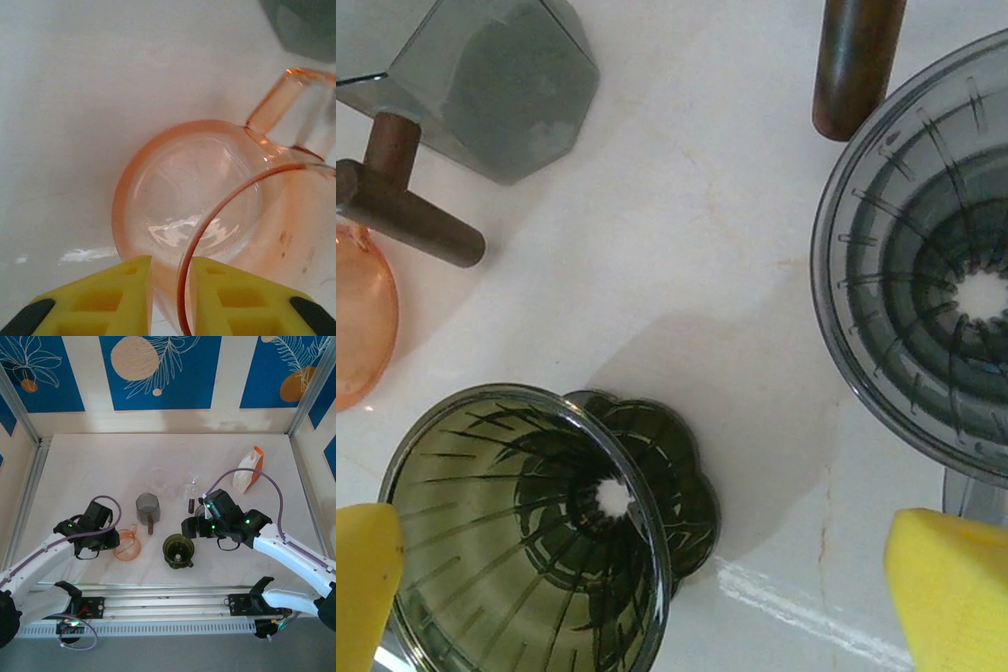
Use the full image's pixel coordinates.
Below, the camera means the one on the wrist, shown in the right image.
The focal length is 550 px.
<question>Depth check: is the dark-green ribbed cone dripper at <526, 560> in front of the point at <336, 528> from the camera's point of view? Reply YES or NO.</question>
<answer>NO</answer>
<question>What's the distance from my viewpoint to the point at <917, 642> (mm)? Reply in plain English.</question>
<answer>Relative to the camera, the point at <917, 642> sits at a depth of 87 mm.</answer>
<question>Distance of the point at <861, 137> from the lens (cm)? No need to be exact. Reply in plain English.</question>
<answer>Along the camera's viewing axis, the point at <861, 137> is 13 cm out.</answer>
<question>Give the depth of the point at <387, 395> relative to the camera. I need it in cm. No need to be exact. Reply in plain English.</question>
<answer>The depth of the point at <387, 395> is 28 cm.</answer>
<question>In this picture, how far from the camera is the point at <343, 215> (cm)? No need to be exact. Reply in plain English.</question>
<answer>The distance between the lens and the point at <343, 215> is 18 cm.</answer>
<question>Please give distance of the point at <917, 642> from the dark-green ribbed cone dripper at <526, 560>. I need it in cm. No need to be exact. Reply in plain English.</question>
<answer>The estimated distance from the dark-green ribbed cone dripper at <526, 560> to the point at <917, 642> is 16 cm.</answer>
